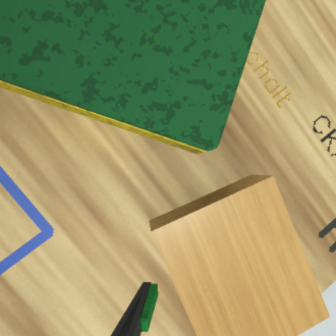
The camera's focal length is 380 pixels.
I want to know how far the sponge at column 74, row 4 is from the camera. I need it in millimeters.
About 107 mm.
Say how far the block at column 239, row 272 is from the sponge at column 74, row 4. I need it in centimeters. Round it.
Around 9 cm.
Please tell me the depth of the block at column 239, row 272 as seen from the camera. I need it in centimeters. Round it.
About 12 cm from the camera.
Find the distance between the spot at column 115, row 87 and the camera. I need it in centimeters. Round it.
Estimated at 11 cm.
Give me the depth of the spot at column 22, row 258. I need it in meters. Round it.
0.13 m.
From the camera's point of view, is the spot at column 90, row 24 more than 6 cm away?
yes
